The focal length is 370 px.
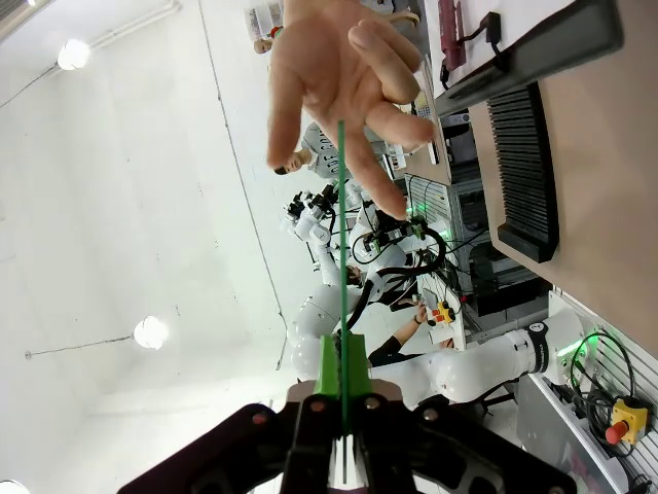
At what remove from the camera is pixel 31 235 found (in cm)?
441.9

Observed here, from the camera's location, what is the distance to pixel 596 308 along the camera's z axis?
490 mm

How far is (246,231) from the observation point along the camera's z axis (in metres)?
5.459

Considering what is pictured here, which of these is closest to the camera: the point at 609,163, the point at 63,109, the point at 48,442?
the point at 609,163

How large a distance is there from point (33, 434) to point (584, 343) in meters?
5.785

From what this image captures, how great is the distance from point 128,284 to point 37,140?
9.628 ft

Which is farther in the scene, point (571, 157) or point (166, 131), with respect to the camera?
point (166, 131)

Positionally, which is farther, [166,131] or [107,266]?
[107,266]

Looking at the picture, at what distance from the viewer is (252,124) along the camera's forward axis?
498.6 cm

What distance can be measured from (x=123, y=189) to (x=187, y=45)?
7.799 ft

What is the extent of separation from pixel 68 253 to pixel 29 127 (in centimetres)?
227.0

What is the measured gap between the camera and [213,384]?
4.821 m

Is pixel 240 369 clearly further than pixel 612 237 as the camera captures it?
Yes

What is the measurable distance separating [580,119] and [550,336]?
0.534 metres

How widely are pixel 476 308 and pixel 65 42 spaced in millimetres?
6074

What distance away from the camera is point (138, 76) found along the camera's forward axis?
4.554 metres

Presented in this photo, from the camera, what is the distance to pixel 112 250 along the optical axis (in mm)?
5273

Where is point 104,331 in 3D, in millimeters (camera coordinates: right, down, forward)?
(-3921, 1336, 5502)

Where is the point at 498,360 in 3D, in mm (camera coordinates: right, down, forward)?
(386, 243, 767)

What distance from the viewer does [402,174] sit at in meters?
2.871

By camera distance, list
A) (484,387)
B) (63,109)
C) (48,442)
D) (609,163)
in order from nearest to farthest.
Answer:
(609,163) < (484,387) < (48,442) < (63,109)

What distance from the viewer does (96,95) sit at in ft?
14.846

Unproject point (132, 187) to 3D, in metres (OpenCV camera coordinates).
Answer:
(-3.035, -1.026, 5.050)
